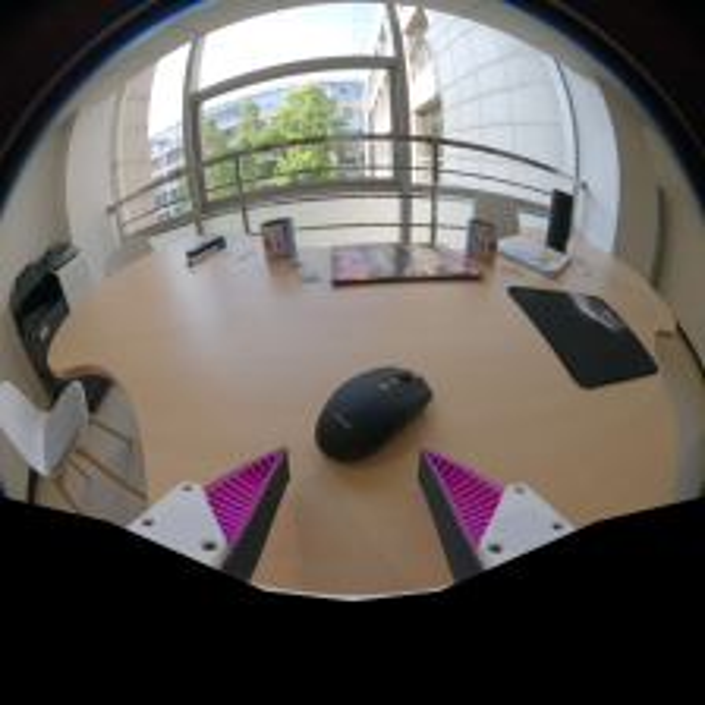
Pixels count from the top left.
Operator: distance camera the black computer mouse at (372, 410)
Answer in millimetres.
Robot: 202 mm
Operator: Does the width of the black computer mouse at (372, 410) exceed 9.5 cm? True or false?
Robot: False
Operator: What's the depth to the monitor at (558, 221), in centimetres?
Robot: 60.0 cm
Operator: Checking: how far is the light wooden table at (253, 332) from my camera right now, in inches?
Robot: 13.9 in
